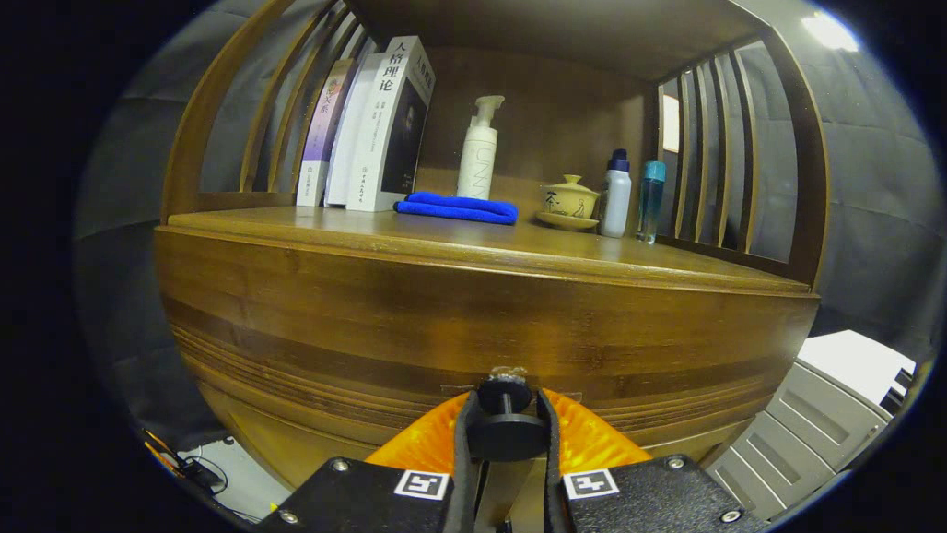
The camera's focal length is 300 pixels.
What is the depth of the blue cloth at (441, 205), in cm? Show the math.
Actual size: about 13.6 cm
Opposite edges: (400, 201), (517, 214)
Apparent size = sqrt((517 - 400)^2 + (214 - 201)^2) = 118 px
Distance = focal length * actual size / apparent size = 300 * 13.6 / 118 = 34.6 cm
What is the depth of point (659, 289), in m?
0.135
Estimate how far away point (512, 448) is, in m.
0.109
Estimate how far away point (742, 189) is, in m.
0.271
